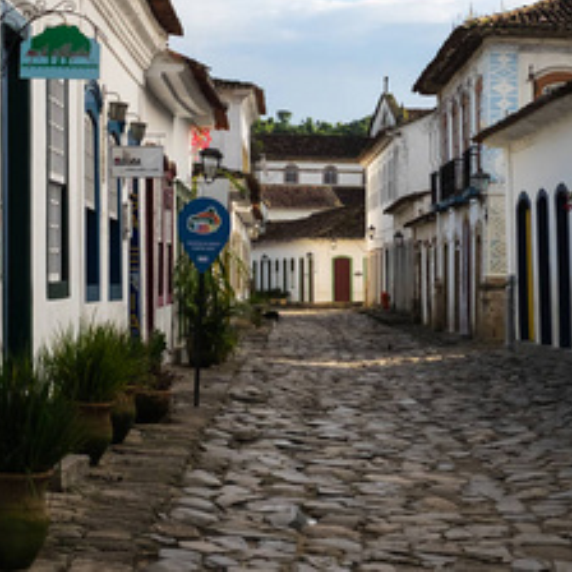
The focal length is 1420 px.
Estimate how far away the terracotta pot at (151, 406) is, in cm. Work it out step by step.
Edges: (134, 401), (171, 401)
Real size ~ 29.5 cm
Apparent size = 171 - 134 = 37 px
Depth = focal length * real size / apparent size = 1420 * 29.5 / 37 = 1132.2 cm
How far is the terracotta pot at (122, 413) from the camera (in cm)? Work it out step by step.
Edges: (123, 390), (123, 442)
Real size ~ 35.5 cm
Apparent size = 442 - 390 = 52 px
Depth = focal length * real size / apparent size = 1420 * 35.5 / 52 = 969.4 cm
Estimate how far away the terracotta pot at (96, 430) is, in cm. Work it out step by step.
Edges: (94, 402), (92, 466)
Real size ~ 38.7 cm
Apparent size = sqrt((94 - 92)**2 + (466 - 402)**2) = 64 px
Depth = focal length * real size / apparent size = 1420 * 38.7 / 64 = 858.7 cm
